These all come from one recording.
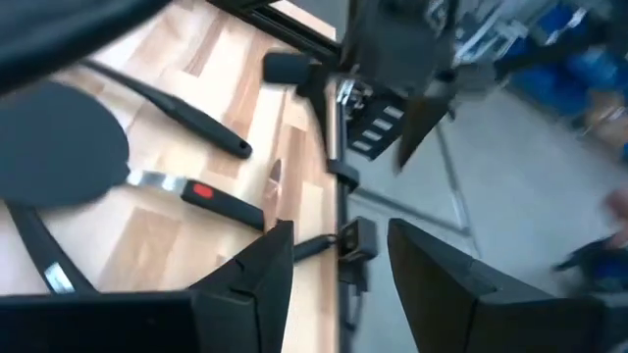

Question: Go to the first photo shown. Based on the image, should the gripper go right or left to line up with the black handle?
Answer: left

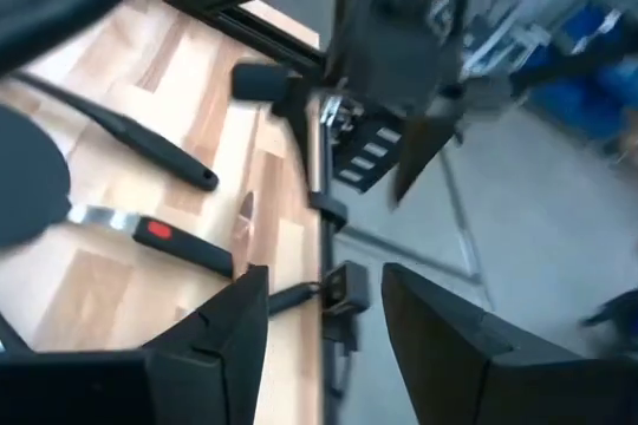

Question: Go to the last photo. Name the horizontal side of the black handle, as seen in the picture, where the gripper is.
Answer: right

